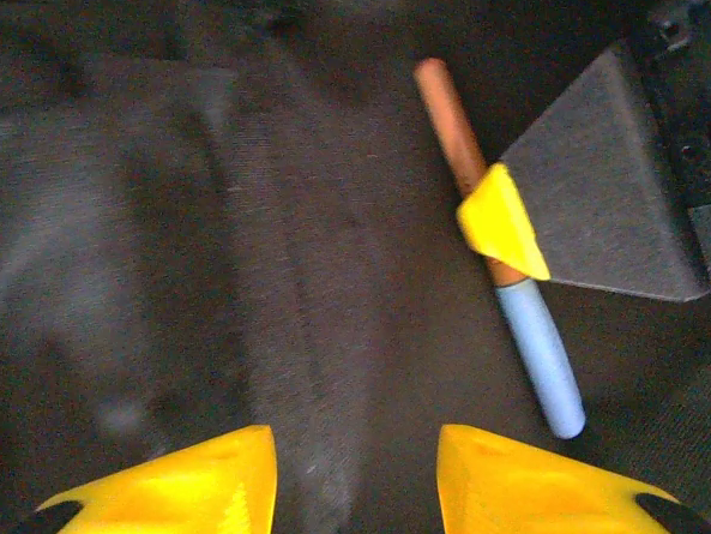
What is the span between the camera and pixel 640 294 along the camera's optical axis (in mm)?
111

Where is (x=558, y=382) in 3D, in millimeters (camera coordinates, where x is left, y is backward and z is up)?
(-69, -161, -39)

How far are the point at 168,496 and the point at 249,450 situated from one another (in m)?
0.014

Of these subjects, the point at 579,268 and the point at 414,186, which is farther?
the point at 414,186

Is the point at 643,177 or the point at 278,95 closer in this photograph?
the point at 643,177

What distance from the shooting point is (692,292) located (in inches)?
4.14

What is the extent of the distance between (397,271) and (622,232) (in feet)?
0.233

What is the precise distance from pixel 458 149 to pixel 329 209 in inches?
1.86

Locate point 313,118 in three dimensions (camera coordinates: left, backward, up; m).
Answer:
(0.014, -0.156, 0.049)

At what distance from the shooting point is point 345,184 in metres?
0.158

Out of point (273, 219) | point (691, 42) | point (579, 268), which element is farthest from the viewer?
point (273, 219)

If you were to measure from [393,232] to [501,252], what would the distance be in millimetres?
37

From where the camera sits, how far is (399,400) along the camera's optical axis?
159 millimetres

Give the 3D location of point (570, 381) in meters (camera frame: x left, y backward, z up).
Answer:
(-0.075, -0.164, -0.040)

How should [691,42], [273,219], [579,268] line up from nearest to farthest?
[691,42] → [579,268] → [273,219]

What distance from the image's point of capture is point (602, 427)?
165 mm

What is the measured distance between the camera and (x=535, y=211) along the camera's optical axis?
0.123 meters

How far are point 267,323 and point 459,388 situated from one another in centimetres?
7.0

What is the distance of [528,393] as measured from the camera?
0.170 meters

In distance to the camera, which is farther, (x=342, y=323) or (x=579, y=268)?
(x=342, y=323)

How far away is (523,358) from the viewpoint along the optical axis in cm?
16.7

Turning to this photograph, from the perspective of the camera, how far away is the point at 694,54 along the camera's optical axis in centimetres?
9.5

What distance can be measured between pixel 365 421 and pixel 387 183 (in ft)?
0.263
